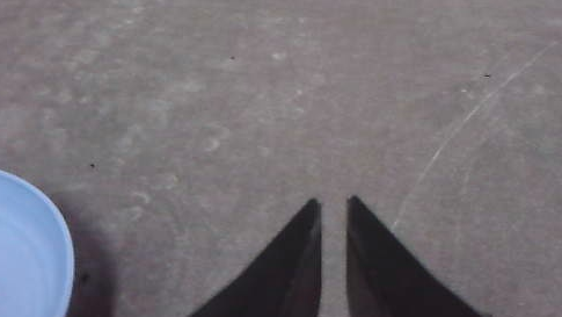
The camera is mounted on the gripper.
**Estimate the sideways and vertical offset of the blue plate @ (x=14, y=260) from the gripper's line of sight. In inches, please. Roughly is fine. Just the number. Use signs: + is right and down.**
[-6, +4]

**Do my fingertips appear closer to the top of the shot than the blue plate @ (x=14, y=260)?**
yes

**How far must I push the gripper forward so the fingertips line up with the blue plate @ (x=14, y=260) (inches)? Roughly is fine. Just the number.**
4

